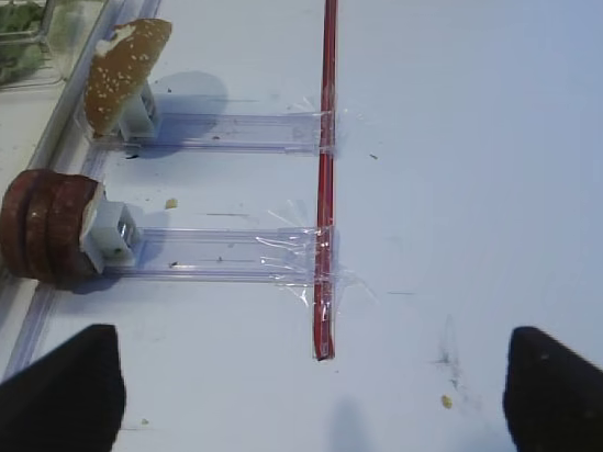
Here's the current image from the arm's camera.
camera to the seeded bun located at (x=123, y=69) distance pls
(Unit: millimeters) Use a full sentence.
The seeded bun located at (x=123, y=69) appears at a camera distance of 326 millimeters.
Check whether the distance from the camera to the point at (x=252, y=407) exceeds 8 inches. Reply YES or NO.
YES.
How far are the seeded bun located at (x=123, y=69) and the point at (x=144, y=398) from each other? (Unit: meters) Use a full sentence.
Going straight from the seeded bun located at (x=123, y=69) to the point at (x=144, y=398) covers 0.19 meters.
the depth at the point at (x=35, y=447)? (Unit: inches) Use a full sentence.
In this image, the depth of the point at (x=35, y=447) is roughly 3 inches.
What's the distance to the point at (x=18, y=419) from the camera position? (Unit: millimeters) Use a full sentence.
The camera sees the point at (x=18, y=419) at a depth of 76 millimeters.
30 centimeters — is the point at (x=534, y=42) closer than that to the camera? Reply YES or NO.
NO.
